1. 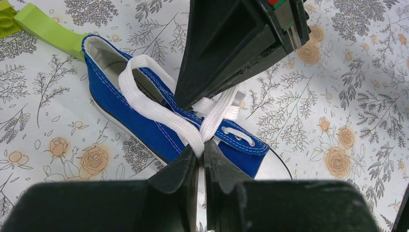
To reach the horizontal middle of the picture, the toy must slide right.
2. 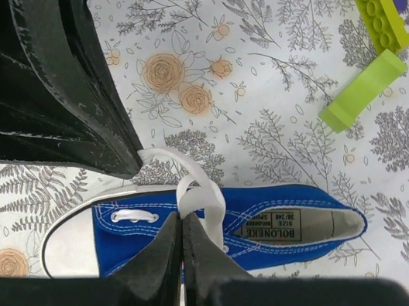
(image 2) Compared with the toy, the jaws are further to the left in the image.
